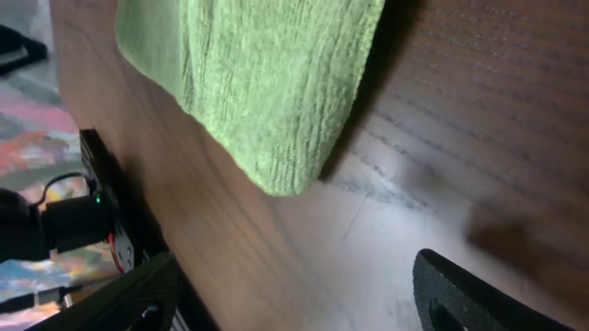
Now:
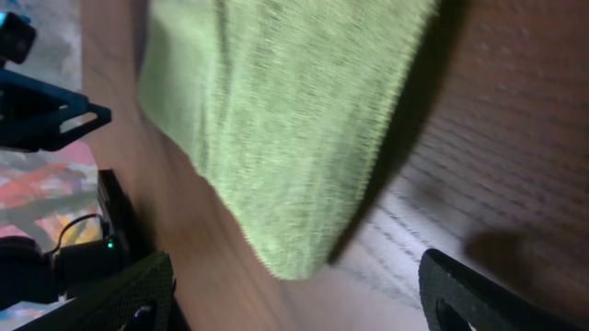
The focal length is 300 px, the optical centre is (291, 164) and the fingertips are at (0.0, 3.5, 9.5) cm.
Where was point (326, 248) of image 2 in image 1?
[319, 158]
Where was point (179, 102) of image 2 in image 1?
[161, 38]
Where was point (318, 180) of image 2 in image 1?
[310, 82]
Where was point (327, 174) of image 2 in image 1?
[319, 74]
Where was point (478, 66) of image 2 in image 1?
out of view
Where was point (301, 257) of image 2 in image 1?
[294, 168]
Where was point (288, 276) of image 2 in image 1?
[281, 191]
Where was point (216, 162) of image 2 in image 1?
[203, 95]
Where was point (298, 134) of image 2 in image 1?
[289, 48]
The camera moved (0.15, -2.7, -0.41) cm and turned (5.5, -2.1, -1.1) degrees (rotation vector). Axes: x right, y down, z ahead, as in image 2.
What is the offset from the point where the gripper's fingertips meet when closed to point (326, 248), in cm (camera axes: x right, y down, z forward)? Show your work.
In image 1: (319, 158)
Lens distortion: small
Corrected for the turn = (319, 158) rotated by (-5.5, 2.1, 1.1) degrees = (330, 188)
Shift in y = 188 − 248 = -60 px
Pixels from centre = 188 − 164 = 24 px
Depth = (focal length × move down − pixels from centre × move ahead) ÷ shift = (300 × (-2.7) − 24 × (-0.41)) ÷ (-60) = (-810 − (-9.84)) ÷ (-60) = -800.16 ÷ (-60) = 13.3 cm
Right of the camera = (x − centre x) × depth ÷ focal length = (326 − 291) × 13.3 ÷ 300 = 1.6 cm
Down from the camera = (y − centre y) × depth ÷ focal length = (248 − 164) × 13.3 ÷ 300 = 3.7 cm
Offset = (right, down, depth) − fingertips = (1.6, 3.7, 13.3) − (0.0, 3.5, 9.5) = (1.6, 0.2, 3.8) cm
Would the fingertips close on that exact spot? no
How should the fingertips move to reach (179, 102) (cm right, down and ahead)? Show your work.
In image 1: (161, 38)
Lens distortion: small
Corrected for the turn = (161, 38) rotated by (-5.5, 2.1, 1.1) degrees = (180, 70)
Shift in y = 70 − 102 = -32 px
Pixels from centre = 70 − 164 = -94 px
Depth = (focal length × move down − pixels from centre × move ahead) ÷ shift = (300 × (-2.7) − (-94) × (-0.41)) ÷ (-32) = (-810 − 38.54) ÷ (-32) = -848.54 ÷ (-32) = 26.5 cm
Right of the camera = (x − centre x) × depth ÷ focal length = (179 − 291) × 26.5 ÷ 300 = -9.9 cm
Down from the camera = (y − centre y) × depth ÷ focal length = (102 − 164) × 26.5 ÷ 300 = -5.5 cm
Offset = (right, down, depth) − fingertips = (-9.9, -5.5, 26.5) − (0.0, 3.5, 9.5) = (-9.9, -9.0, 17.0) cm
Would the fingertips close on that exact spot? no
